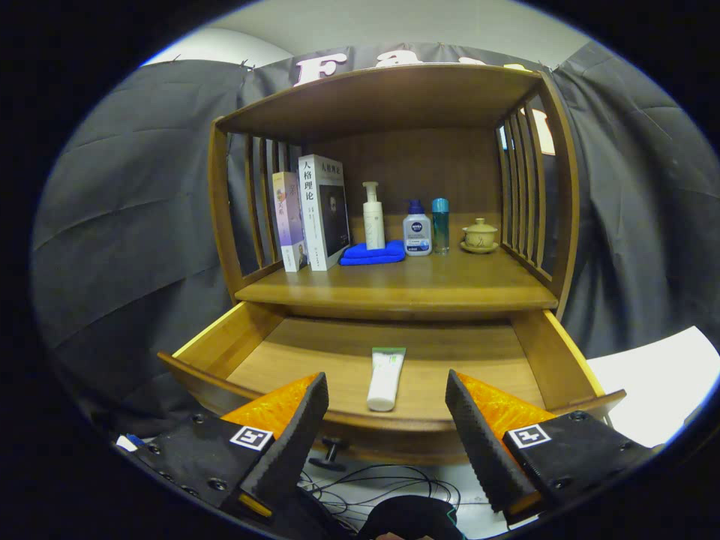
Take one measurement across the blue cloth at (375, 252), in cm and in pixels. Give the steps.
Actual size ≈ 12.8 cm
Opposite edges: (341, 256), (403, 250)
Size in pixels = sqrt((403 - 341)^2 + (256 - 250)^2) = 62 px
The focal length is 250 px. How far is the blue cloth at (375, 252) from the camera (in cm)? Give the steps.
Depth = focal length * actual size / size in pixels = 250 * 12.8 / 62 = 51.6 cm
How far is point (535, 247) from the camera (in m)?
0.378
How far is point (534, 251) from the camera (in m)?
0.382
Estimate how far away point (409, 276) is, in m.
0.410
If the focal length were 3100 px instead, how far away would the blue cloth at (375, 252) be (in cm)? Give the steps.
Depth = focal length * actual size / size in pixels = 3100 * 12.8 / 62 = 640.0 cm
